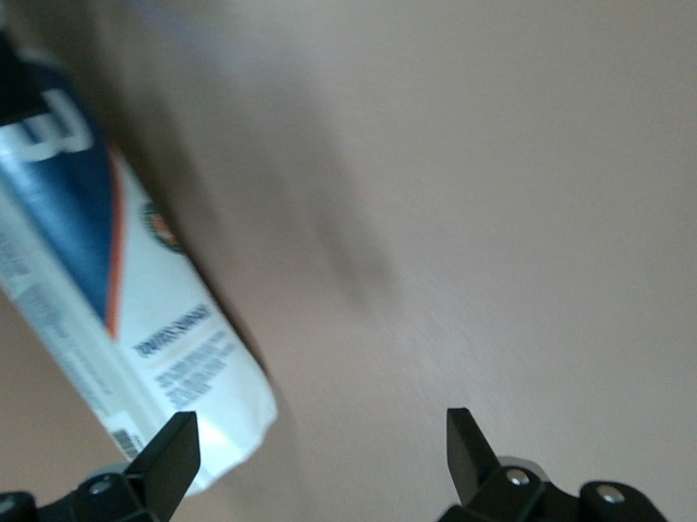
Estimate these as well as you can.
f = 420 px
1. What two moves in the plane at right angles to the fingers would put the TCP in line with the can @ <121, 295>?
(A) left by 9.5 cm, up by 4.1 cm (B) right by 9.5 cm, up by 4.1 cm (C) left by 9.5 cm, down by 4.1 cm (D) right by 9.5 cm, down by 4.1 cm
(A)
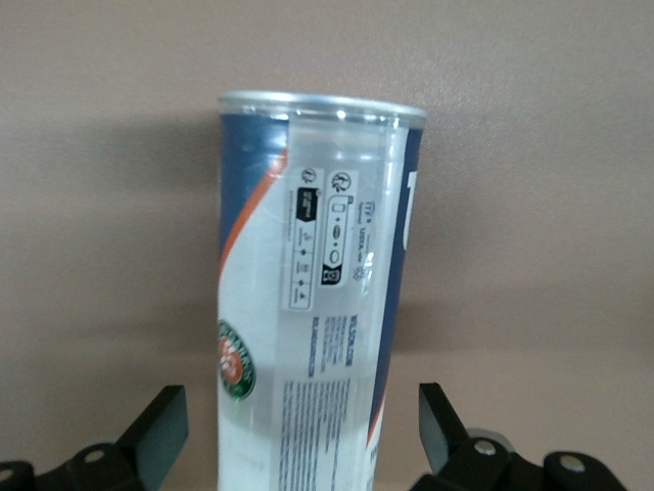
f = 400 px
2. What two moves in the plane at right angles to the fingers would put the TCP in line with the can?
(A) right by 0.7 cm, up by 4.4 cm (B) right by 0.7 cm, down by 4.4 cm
(A)
